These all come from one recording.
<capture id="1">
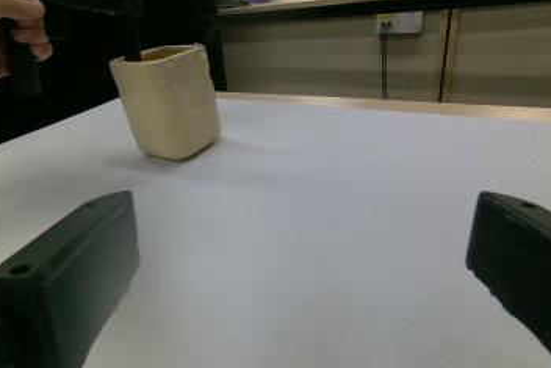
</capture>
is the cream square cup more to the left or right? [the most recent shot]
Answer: left
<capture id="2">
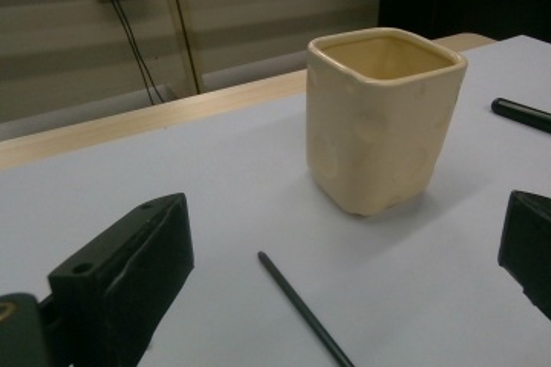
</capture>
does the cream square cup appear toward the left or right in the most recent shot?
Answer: right
